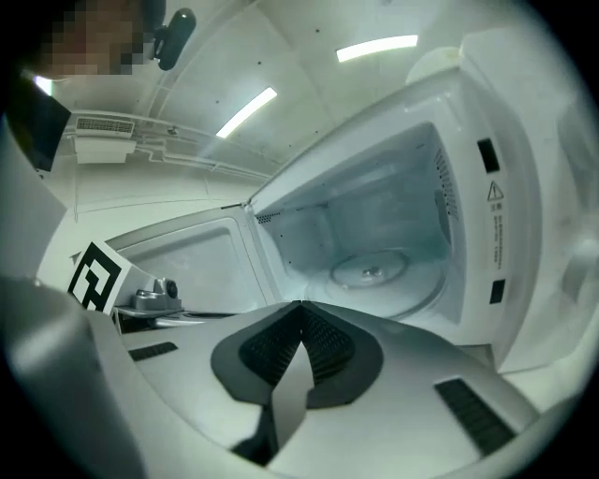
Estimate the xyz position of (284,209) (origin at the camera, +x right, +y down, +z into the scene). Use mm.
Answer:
(-33, -60, 305)

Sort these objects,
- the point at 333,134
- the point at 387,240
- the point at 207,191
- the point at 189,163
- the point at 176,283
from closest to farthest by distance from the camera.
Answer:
the point at 333,134, the point at 176,283, the point at 387,240, the point at 189,163, the point at 207,191

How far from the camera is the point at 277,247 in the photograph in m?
0.296

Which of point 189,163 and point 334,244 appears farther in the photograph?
point 189,163

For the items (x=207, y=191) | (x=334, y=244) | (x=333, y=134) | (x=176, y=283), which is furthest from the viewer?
(x=207, y=191)

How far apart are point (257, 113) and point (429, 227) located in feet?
12.281

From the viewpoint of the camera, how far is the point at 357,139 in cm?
10.4

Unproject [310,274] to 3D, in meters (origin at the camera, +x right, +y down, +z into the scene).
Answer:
(0.025, 0.095, 0.341)

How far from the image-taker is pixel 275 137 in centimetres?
352.3

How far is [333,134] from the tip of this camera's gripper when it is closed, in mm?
155

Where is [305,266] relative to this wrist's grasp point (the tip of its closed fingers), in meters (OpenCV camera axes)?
(0.021, 0.022, 0.245)

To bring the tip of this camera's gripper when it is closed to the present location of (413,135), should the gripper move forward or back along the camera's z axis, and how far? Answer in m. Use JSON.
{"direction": "back", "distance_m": 0.030}

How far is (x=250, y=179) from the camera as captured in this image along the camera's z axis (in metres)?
4.051

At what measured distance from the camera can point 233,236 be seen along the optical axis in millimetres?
242

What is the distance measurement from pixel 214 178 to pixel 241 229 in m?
3.911

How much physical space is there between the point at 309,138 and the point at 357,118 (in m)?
4.879

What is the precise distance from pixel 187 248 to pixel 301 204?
255 mm

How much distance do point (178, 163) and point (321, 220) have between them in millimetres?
3433

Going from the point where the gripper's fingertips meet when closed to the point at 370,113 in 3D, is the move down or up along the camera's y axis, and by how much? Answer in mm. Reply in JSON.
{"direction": "up", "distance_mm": 154}

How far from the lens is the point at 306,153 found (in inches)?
5.62

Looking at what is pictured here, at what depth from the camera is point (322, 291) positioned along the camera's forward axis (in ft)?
0.865

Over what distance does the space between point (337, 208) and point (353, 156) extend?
317 millimetres

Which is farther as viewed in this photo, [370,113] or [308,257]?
[308,257]

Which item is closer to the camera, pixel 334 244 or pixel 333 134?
pixel 333 134

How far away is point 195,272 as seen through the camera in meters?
0.205

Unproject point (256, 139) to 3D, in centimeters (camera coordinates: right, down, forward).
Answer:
(-120.4, -269.5, 341.0)

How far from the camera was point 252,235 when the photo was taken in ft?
0.860
